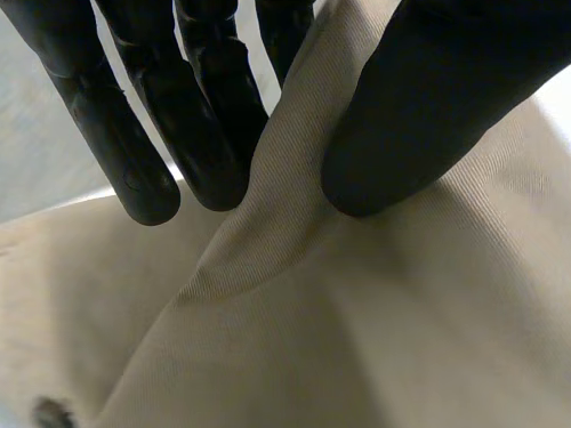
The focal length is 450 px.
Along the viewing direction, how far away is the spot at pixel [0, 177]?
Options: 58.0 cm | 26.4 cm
58.0 cm

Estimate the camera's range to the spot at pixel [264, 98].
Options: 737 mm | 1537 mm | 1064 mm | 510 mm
737 mm

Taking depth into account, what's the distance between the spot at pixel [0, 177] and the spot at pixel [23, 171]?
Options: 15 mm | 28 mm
28 mm

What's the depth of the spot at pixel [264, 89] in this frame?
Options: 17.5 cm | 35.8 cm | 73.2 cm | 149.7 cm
73.2 cm

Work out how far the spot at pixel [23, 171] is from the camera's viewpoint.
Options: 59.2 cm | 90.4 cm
59.2 cm

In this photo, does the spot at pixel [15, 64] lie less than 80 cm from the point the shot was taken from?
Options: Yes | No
Yes

